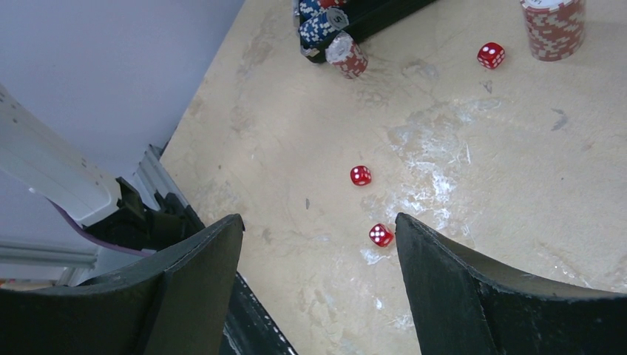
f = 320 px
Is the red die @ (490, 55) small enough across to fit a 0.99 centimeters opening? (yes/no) no
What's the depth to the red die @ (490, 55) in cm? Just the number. 30.1
